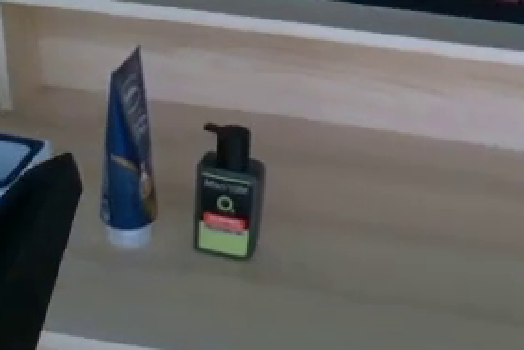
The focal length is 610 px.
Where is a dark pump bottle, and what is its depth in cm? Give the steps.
Position in the image: (229, 188)
Opposite edges: (195, 188), (260, 194)
Apparent span = sqrt((260 - 195)**2 + (194 - 188)**2) = 65 px
Actual span ~ 6.1 cm
Depth = focal length * actual span / apparent span = 610 * 6.1 / 65 = 57.2 cm
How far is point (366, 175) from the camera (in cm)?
75.6
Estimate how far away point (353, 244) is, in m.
0.636
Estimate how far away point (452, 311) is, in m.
0.556
